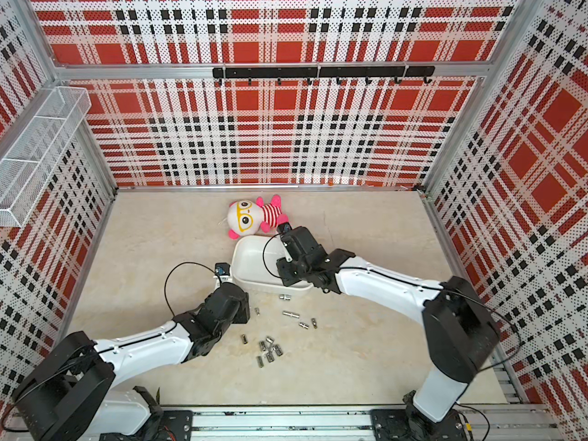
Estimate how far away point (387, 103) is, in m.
1.03
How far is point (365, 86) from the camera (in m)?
0.99
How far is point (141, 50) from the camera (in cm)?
89.0
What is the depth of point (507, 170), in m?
0.89
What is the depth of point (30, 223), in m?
0.84
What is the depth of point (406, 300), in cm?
51.4
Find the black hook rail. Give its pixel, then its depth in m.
(249, 73), 0.896 m
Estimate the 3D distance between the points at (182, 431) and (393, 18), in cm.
109.5
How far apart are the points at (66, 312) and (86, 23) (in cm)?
78.7
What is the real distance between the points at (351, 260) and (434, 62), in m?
0.65
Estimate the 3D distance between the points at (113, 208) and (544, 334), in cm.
129.9
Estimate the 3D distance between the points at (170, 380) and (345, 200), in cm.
79.2
